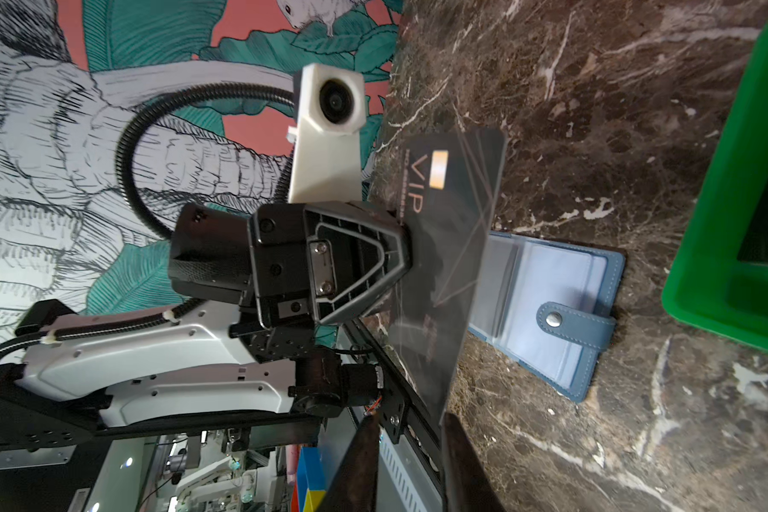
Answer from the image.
Depth estimate for the green tray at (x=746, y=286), please. Reply in plain English. Relative to the camera, the green tray sits at a depth of 5.7 inches.
How far off is the black card at (x=453, y=164) from the hand's fingertips? Reply in plain English. The distance from the fingertips to the black card at (x=453, y=164) is 3.2 inches.
The gripper should point straight at the green tray. How far must it move in each in-plane direction? Reply in plain English. The lateral and vertical move bringing the gripper in line with the green tray is 6.9 inches right and 0.5 inches up.
